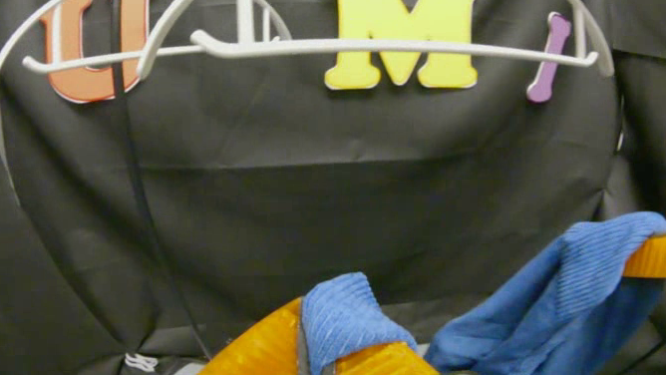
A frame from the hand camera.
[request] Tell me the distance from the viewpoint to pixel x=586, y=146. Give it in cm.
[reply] ~64.5 cm.
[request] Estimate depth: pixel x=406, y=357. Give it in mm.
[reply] ~90 mm.
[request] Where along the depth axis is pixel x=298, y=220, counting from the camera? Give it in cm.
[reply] ~70.3 cm.
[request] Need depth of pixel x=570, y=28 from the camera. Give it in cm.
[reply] ~50.0 cm.
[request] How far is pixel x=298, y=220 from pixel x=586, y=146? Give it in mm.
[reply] ~782 mm.
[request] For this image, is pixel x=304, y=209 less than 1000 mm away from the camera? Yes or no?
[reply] Yes.
